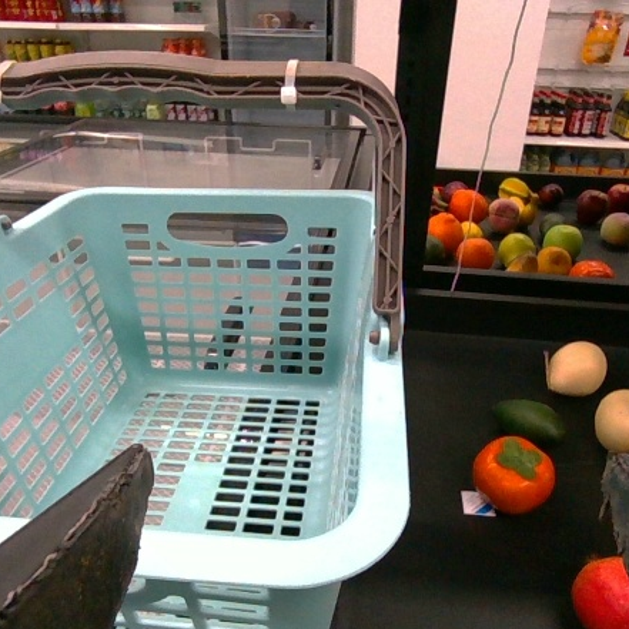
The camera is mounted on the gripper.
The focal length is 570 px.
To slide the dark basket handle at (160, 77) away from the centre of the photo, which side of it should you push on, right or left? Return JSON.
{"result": "right"}
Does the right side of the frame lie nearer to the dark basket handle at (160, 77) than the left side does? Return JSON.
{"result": "no"}
